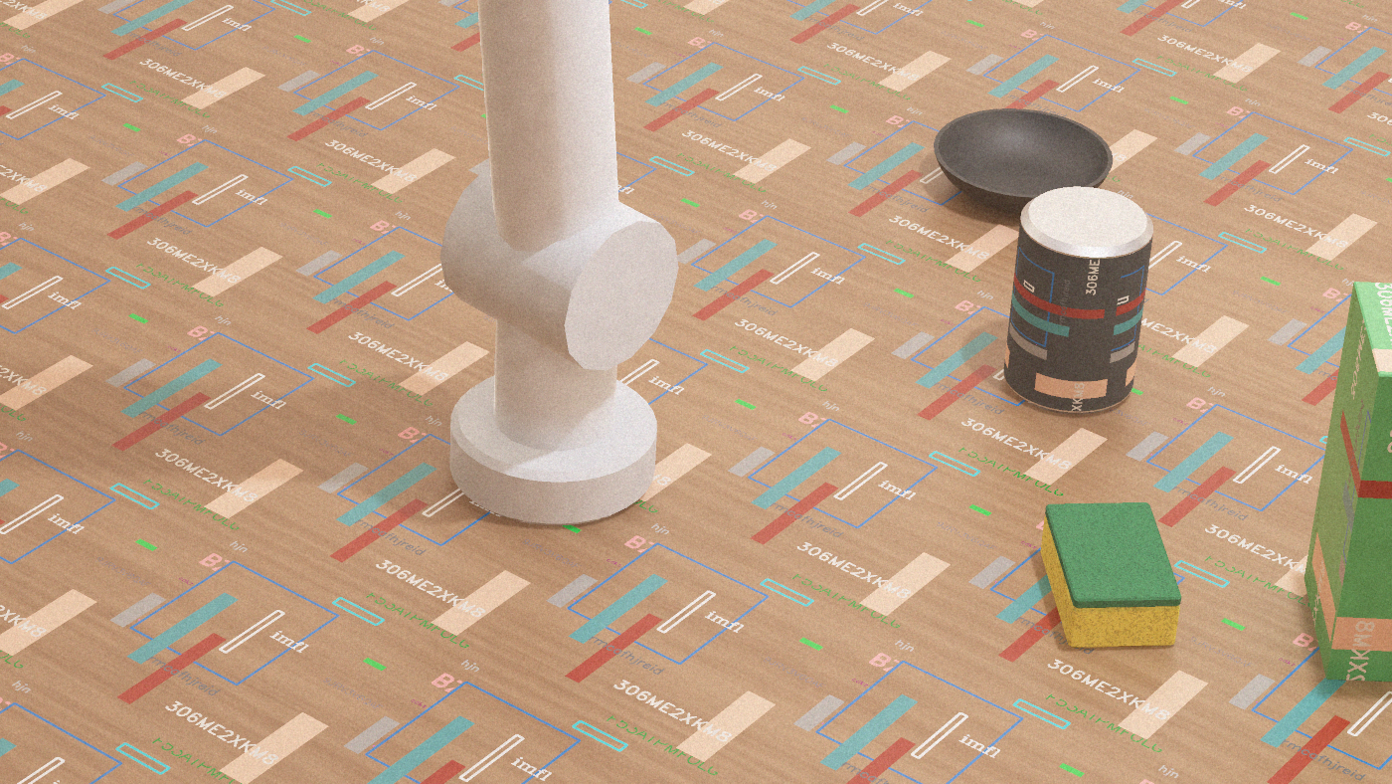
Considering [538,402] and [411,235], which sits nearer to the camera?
[538,402]

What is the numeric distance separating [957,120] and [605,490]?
1.515 feet

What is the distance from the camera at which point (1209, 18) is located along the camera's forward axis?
2.557 m

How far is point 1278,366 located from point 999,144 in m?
0.273

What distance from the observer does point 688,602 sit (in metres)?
1.974

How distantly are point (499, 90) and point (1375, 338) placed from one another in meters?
0.452

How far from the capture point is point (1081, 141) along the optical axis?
7.758ft

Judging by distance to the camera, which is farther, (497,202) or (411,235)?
(411,235)

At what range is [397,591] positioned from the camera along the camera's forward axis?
1969 mm

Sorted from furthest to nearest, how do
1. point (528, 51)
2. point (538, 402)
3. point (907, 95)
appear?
point (907, 95) → point (538, 402) → point (528, 51)

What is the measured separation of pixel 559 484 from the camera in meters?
2.006

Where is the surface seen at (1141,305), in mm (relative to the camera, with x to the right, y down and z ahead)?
(249, -48, 2123)

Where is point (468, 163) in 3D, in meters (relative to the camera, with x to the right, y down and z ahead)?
(-0.140, -0.141, 2.345)

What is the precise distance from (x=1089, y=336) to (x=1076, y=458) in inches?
2.67

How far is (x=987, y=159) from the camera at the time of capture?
236.9cm

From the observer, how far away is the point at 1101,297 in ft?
6.872

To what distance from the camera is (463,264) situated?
78.11 inches
